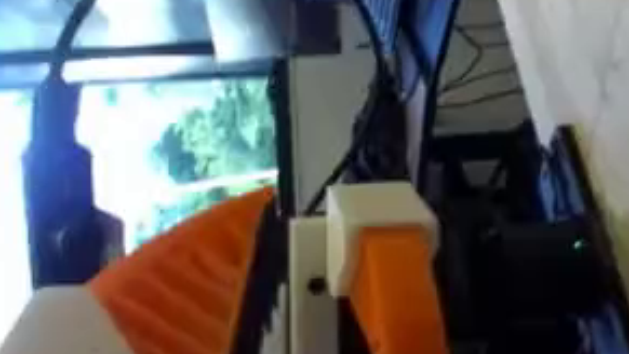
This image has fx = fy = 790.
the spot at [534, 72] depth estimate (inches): 24.6
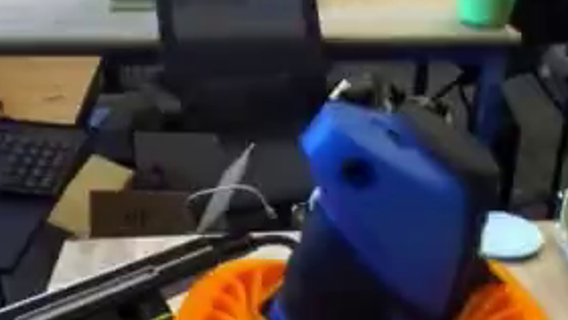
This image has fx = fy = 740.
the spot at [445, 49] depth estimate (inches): 82.1
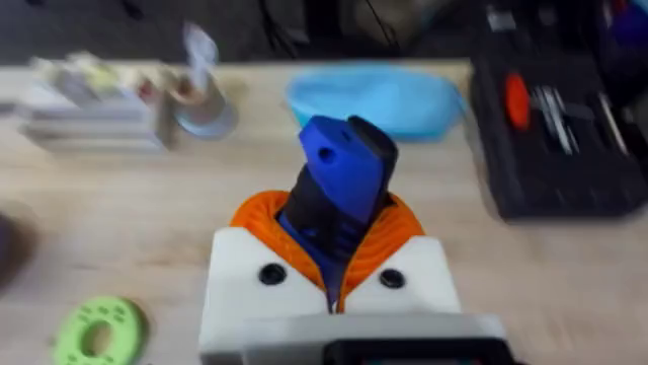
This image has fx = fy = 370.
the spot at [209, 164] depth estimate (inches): 20.8
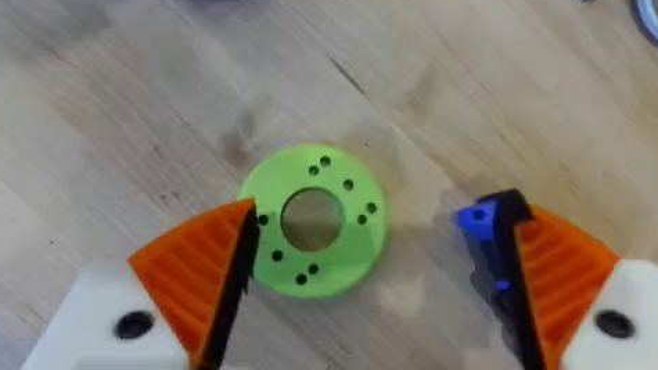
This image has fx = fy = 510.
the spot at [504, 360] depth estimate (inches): 12.5
